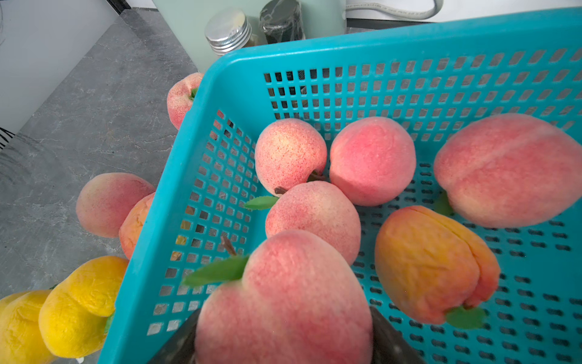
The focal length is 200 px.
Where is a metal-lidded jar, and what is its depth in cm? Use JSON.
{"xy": [227, 31], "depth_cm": 18.3}
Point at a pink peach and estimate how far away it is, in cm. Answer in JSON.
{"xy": [314, 207], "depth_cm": 14.6}
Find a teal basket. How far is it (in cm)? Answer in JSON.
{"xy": [435, 76], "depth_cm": 15.3}
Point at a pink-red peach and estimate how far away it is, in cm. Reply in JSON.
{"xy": [372, 157], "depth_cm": 15.4}
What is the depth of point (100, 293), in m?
0.182
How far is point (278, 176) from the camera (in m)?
0.176
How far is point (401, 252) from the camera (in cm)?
13.5
